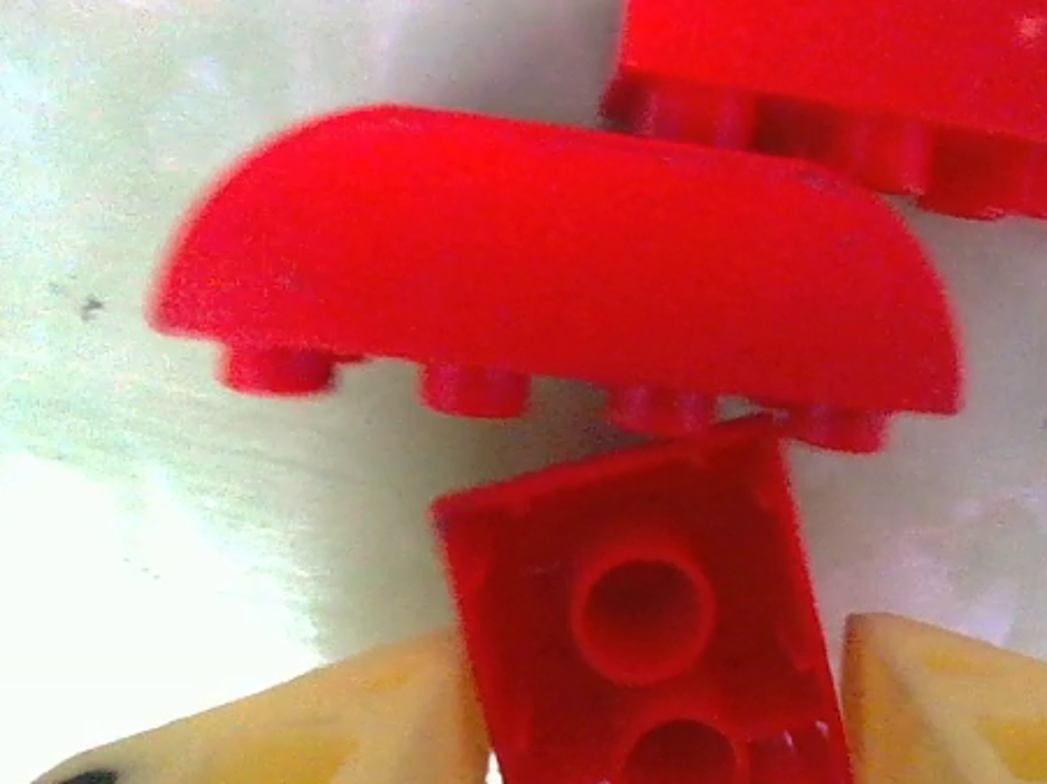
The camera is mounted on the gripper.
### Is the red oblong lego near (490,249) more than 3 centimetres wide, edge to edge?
No.

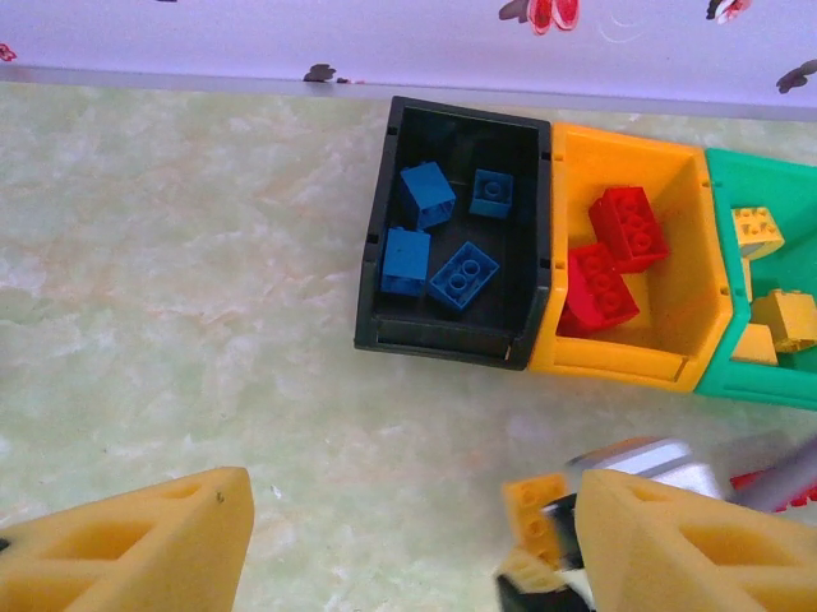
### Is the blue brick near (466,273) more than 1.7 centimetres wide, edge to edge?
Yes.

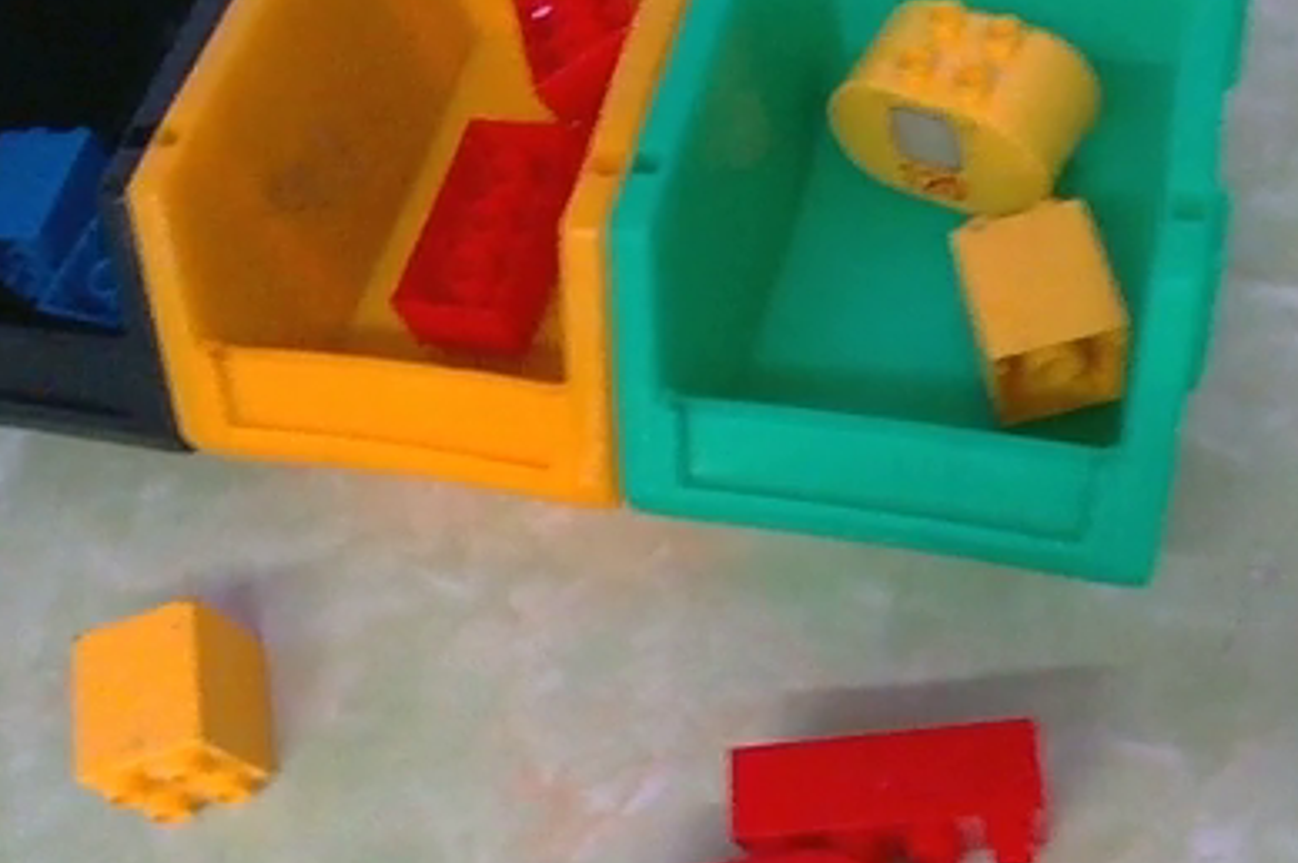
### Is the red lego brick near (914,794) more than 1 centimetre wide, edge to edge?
Yes.

